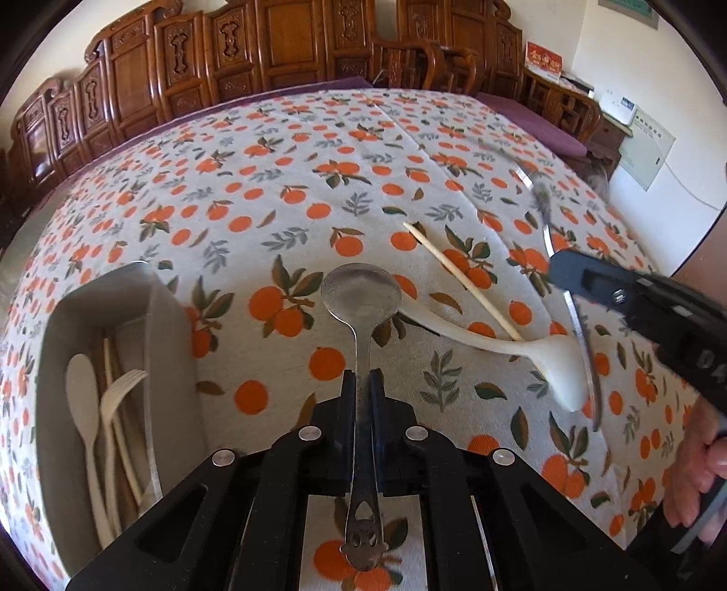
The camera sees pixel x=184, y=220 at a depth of 0.22 metres.
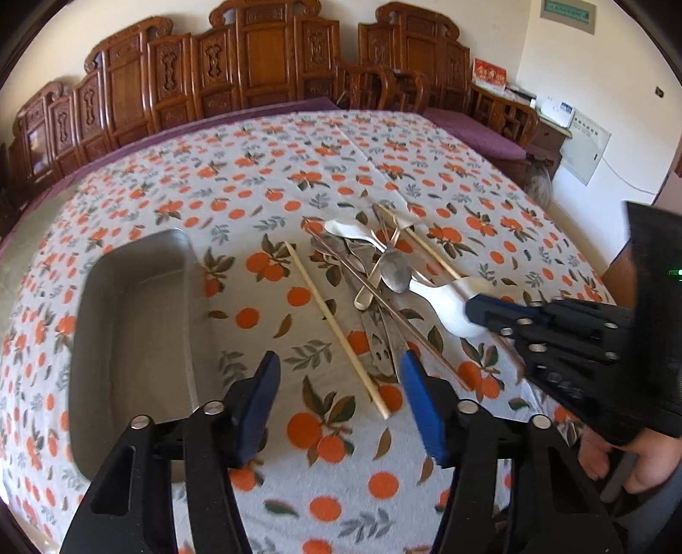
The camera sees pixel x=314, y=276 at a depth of 0.25 metres.
